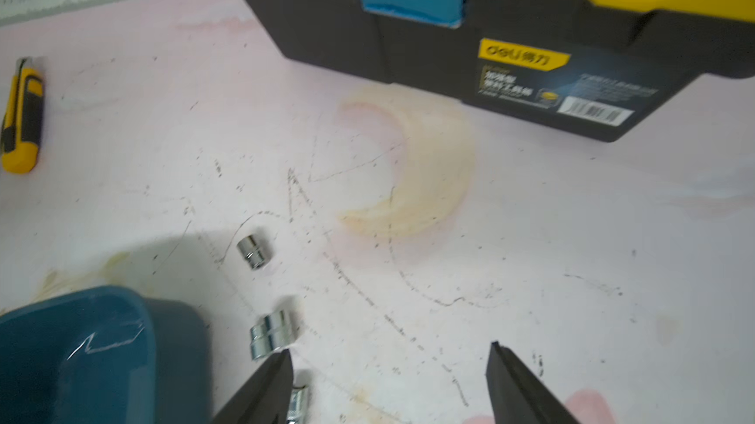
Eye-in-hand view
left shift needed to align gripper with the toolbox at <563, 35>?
no

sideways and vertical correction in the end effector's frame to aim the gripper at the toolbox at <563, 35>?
It's 9.8 centimetres to the right and 9.2 centimetres up in the gripper's frame.

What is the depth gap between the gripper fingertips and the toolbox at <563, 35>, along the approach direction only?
Close to 12.4 centimetres.

